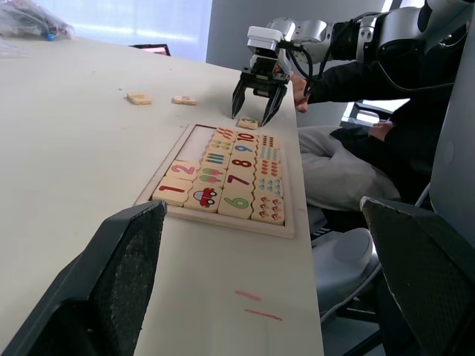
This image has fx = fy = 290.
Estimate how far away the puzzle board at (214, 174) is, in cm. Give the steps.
Physical size ≈ 13.0 cm
Endpoints: (161, 164), (290, 189)
Size in the image = √((290 - 161)² + (189 - 164)²) = 131 px
Depth = focal length × physical size / size in the image = 290 × 13.0 / 131 = 28.8 cm
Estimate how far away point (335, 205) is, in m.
0.908
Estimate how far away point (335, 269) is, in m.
0.421
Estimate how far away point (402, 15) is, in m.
0.390
